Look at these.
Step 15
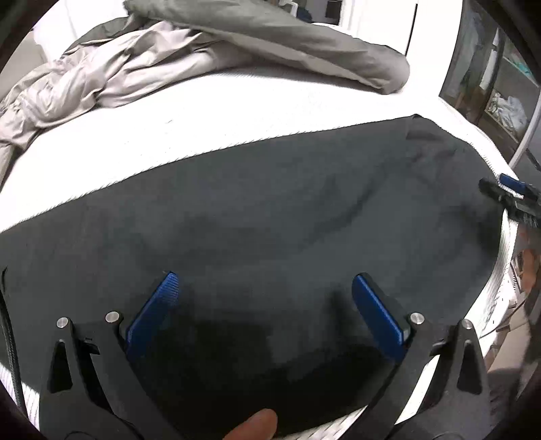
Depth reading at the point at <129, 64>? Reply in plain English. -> Around 355 mm.
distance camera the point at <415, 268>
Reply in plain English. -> It's roughly 167 mm from the lens.
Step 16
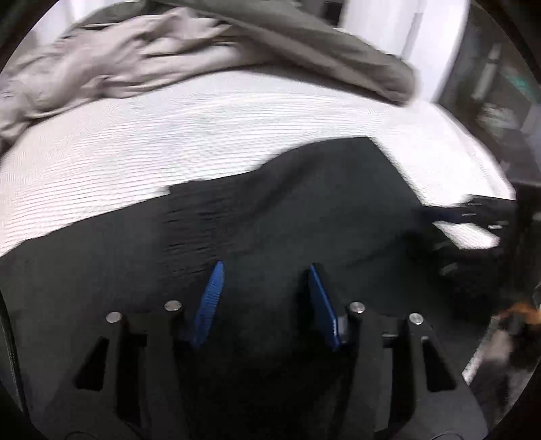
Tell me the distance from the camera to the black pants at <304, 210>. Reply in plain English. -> Approximately 168 mm.
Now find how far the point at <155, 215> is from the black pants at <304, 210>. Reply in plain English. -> Straight line: 123 mm.
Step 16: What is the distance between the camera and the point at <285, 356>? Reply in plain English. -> Depth: 105 mm.
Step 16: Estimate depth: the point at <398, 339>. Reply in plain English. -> 60 mm from the camera.
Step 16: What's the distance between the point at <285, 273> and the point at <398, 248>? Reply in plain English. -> Just about 105 mm.
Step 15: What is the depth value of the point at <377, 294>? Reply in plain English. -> Its depth is about 90 mm.
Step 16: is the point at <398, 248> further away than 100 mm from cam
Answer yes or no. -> Yes.
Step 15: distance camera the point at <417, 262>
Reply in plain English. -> It's 170 mm away.
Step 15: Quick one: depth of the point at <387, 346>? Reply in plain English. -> 66 mm from the camera.
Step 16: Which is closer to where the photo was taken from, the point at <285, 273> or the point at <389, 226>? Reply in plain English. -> That would be the point at <285, 273>.
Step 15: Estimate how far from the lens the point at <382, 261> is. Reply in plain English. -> That's 174 mm.
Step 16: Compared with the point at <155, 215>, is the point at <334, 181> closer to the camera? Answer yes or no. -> No.
